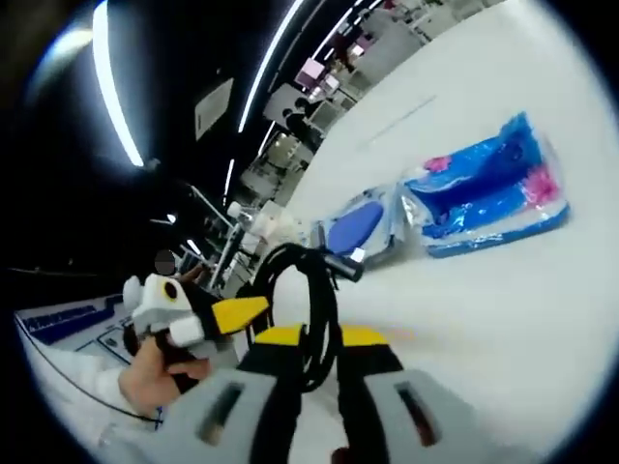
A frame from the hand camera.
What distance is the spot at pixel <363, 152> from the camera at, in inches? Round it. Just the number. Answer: 17
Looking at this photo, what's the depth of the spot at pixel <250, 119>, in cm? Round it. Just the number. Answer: 471
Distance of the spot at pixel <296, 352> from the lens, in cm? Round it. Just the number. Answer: 7
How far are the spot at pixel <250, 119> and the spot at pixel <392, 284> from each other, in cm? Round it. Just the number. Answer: 591
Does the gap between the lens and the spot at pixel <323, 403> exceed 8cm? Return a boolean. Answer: True
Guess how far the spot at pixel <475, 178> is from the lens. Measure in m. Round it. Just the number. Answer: 0.11
